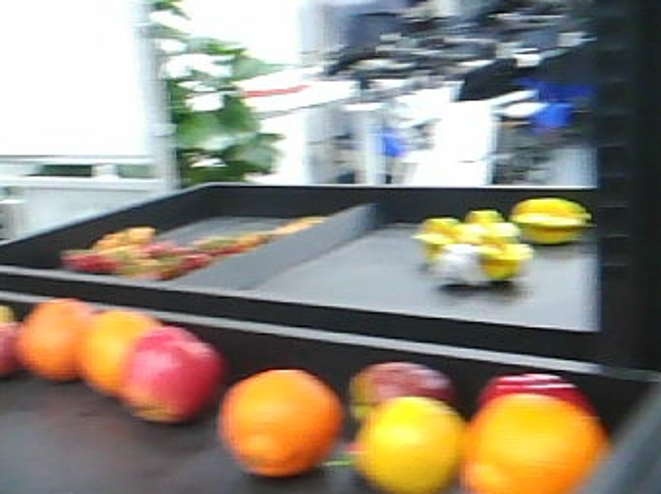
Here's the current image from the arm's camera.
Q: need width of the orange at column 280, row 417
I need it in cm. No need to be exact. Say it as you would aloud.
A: eleven centimetres
